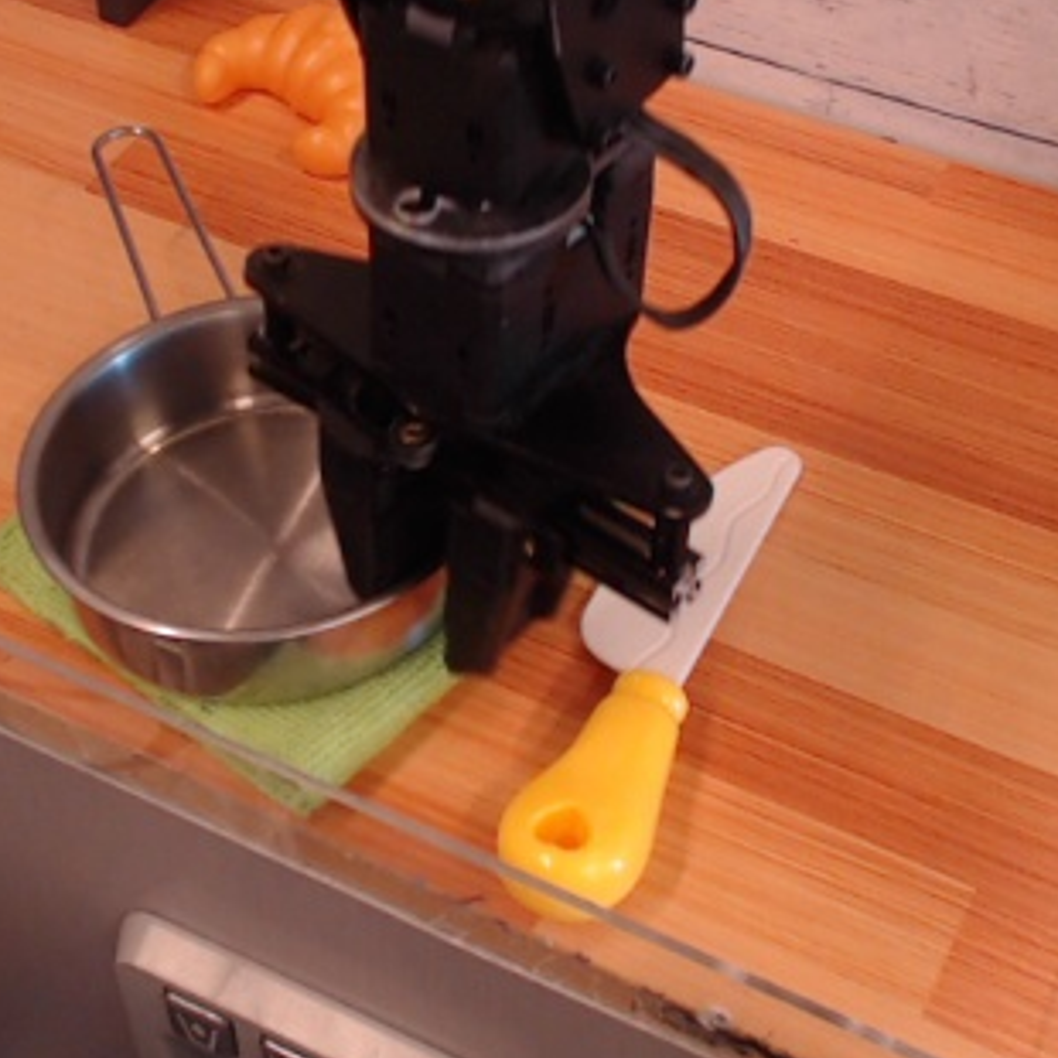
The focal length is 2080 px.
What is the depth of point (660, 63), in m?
0.33
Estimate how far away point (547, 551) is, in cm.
36.8
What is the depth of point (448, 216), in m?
0.33
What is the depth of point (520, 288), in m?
0.34
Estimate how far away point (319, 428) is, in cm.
38.6
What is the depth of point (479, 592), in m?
0.38
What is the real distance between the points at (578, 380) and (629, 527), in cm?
2.7
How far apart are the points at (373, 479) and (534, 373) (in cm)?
4.5
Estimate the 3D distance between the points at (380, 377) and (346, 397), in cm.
1.7
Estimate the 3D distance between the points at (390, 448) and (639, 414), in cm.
5.3
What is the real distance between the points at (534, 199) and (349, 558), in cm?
10.5
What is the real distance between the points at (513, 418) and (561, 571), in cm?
3.4
